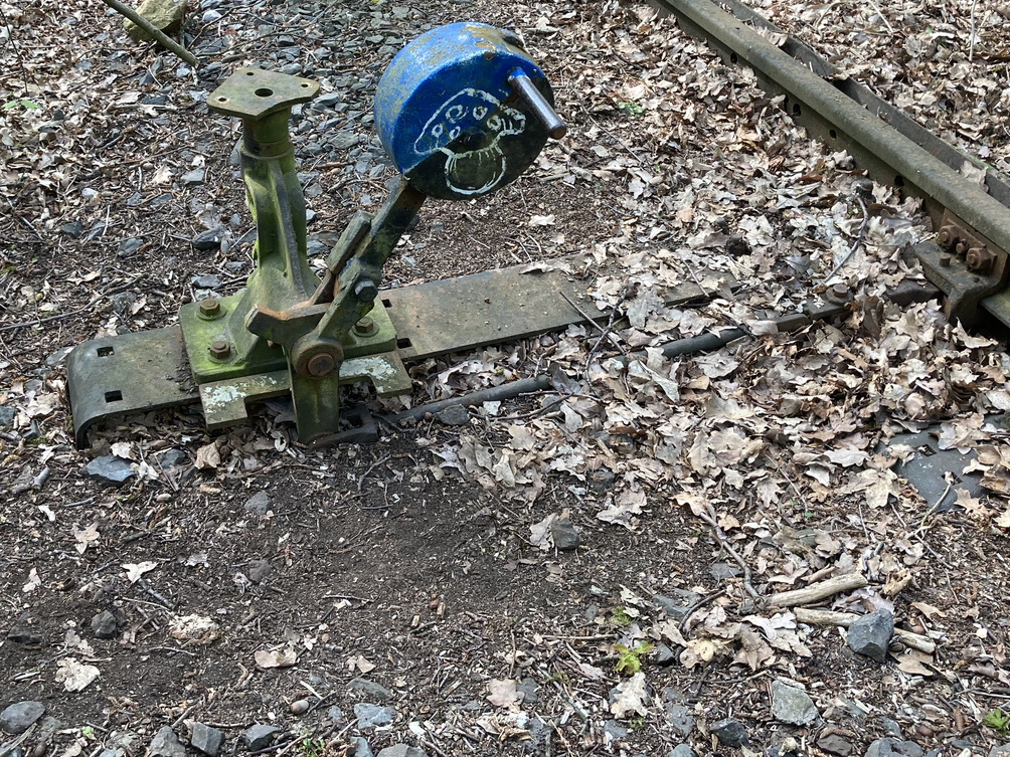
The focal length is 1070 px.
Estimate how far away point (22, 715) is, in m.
2.713
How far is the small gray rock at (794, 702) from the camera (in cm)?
274.2
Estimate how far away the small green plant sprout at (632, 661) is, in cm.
287.3
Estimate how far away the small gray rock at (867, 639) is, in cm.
288.9
